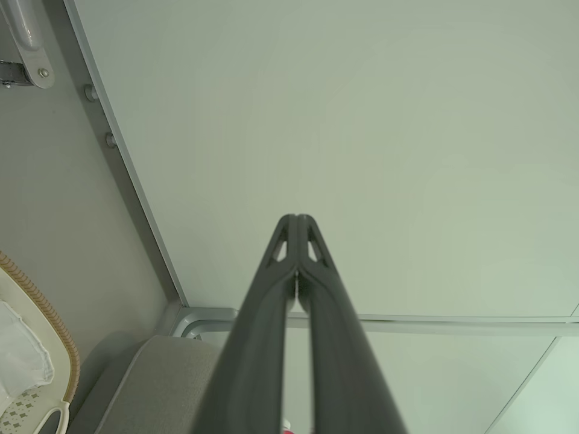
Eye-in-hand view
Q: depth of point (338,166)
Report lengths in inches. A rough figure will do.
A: 24
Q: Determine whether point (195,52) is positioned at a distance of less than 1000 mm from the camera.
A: Yep
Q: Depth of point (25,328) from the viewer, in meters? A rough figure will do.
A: 0.39
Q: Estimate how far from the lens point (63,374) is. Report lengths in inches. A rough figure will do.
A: 17
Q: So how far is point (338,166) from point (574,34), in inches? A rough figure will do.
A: 17
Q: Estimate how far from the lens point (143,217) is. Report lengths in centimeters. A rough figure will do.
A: 84
